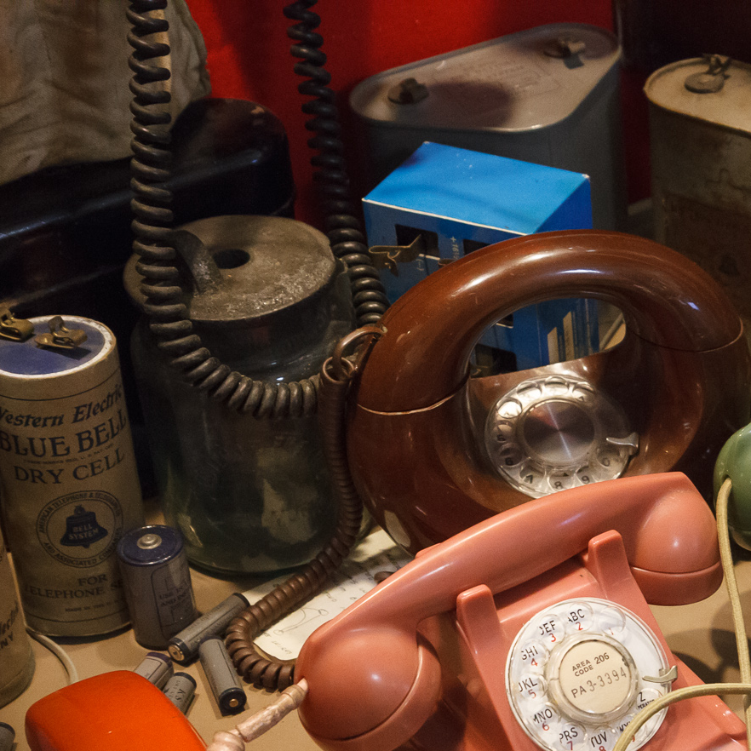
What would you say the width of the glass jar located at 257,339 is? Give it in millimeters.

97 millimeters

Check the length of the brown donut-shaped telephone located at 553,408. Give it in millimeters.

218 millimeters

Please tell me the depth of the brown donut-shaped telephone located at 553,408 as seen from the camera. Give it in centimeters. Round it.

121 centimeters

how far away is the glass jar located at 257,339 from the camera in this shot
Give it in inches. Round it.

46 inches

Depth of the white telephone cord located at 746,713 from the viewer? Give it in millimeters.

1071 millimeters

